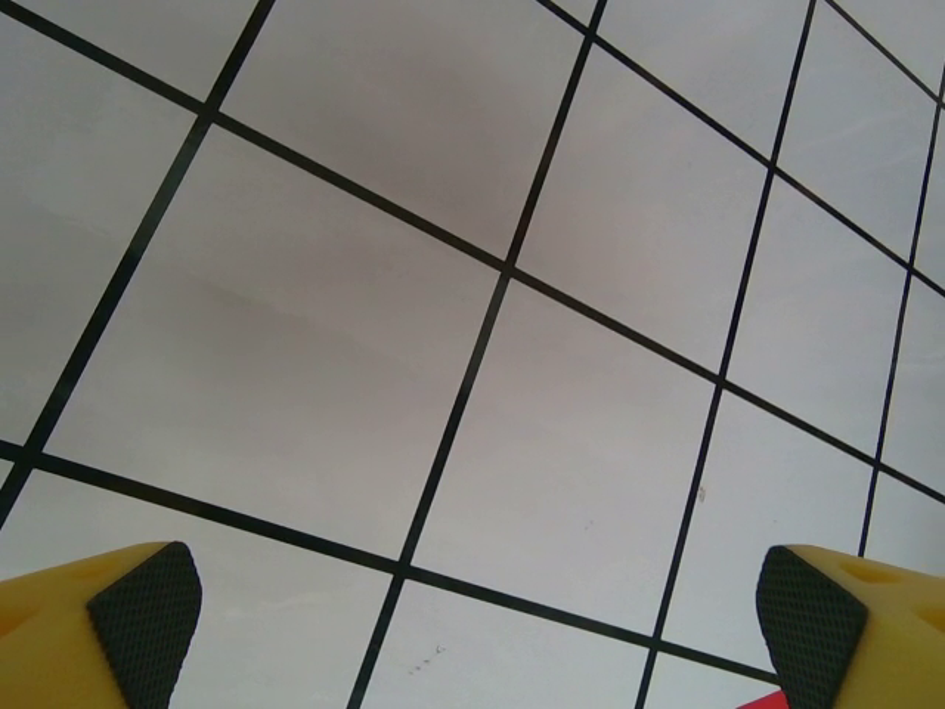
Before I pick it up, is the tile @ 273,375 wider than 200 mm? True or false? false
What's the distance to the tile @ 273,375 from the camera position? I need it in mm. approx. 162 mm
